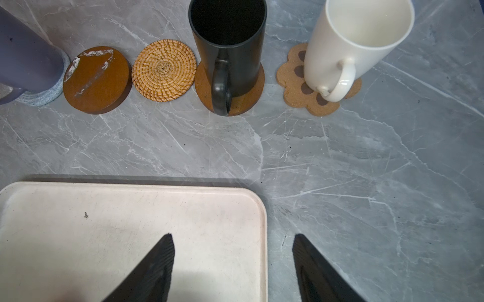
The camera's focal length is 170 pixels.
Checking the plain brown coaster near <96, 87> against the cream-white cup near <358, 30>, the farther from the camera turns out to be the plain brown coaster.
